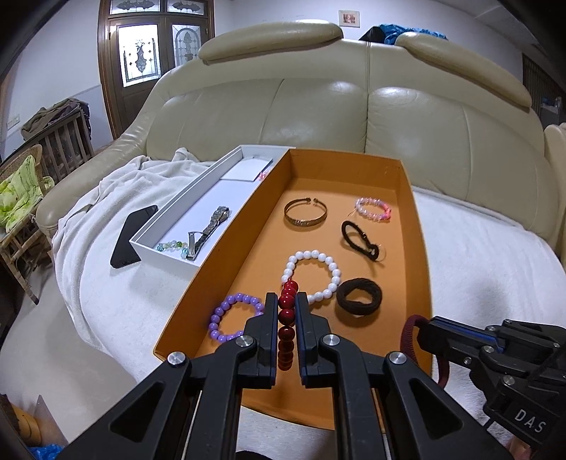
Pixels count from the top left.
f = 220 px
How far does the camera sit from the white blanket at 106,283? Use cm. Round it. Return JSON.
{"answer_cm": 25}
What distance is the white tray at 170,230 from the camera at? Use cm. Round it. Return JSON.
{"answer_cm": 31}
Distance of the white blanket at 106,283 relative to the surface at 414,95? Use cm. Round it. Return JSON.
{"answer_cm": 73}
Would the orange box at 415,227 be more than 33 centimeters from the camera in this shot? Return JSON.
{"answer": false}
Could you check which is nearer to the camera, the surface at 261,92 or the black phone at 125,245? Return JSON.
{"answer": "black phone at 125,245"}
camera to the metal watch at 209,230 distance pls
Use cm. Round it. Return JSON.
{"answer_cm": 29}
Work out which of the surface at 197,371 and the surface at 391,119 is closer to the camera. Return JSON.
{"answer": "surface at 197,371"}
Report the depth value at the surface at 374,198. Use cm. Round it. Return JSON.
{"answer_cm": 32}
